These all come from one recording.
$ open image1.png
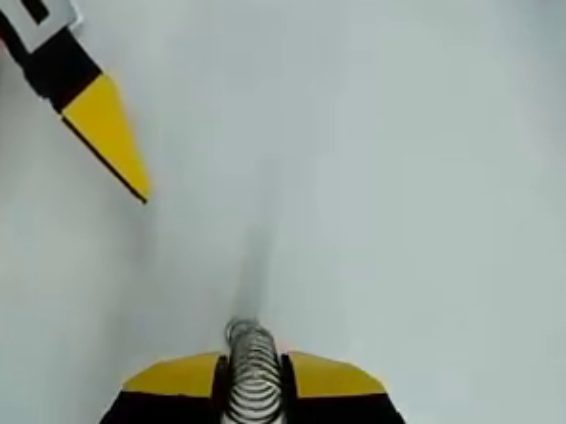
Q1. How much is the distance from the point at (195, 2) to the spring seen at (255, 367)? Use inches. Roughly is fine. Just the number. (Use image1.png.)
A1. 8

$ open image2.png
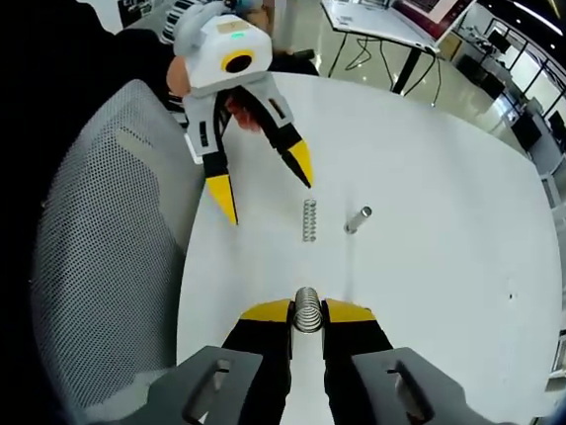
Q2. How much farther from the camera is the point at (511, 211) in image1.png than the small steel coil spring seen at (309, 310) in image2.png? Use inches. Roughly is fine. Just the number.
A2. 5

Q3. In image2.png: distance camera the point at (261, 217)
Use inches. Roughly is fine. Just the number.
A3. 10

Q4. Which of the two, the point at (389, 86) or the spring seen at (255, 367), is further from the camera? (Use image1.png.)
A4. point at (389, 86)

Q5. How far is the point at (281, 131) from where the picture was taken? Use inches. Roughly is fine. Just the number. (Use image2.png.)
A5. 8

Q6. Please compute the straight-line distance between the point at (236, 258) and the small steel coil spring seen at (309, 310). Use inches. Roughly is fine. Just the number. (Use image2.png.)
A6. 6

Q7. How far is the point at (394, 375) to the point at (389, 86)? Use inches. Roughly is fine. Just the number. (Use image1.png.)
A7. 6

